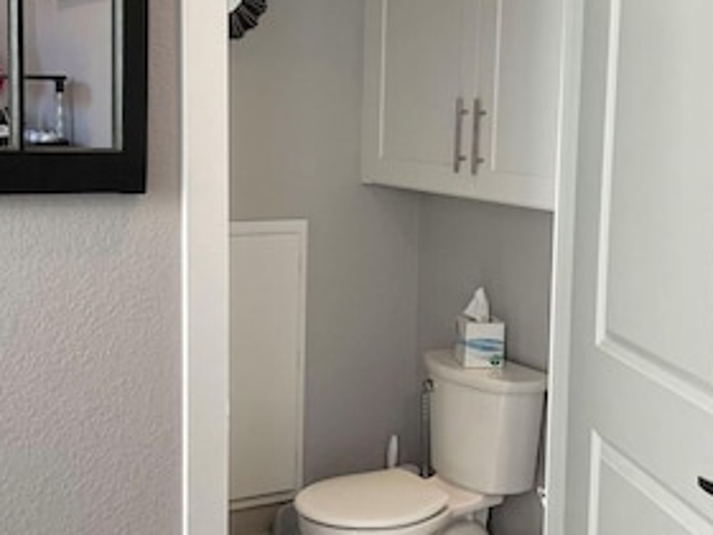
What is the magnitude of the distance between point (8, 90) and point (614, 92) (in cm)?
108

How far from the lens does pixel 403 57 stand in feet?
10.5

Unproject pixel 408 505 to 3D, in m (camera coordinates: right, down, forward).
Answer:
(0.13, 0.60, 3.00)

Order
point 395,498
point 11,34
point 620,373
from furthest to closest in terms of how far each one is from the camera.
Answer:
point 395,498 > point 620,373 > point 11,34

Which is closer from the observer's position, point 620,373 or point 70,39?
point 70,39

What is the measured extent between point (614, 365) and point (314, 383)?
56.5 inches

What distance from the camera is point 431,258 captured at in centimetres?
355

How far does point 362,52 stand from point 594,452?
1.53 meters

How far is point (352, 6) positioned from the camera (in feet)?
11.0

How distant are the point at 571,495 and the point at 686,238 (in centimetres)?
72

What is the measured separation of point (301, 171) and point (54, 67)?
158cm

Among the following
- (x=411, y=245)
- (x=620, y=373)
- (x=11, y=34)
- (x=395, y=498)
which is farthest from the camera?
(x=411, y=245)

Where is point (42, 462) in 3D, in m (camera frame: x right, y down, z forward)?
(-0.51, 0.32, 1.91)

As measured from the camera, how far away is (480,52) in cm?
287

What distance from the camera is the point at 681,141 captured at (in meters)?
1.92

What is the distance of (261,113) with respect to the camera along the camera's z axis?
326 centimetres

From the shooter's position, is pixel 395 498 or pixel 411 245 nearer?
pixel 395 498

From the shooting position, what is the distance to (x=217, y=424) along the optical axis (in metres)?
2.05

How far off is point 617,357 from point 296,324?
1365 millimetres

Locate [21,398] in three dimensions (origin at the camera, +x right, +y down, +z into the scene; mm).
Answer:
(-539, 211, 1880)

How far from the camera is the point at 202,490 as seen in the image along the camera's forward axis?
204 centimetres

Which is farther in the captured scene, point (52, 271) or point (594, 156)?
point (594, 156)

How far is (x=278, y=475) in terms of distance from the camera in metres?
3.41
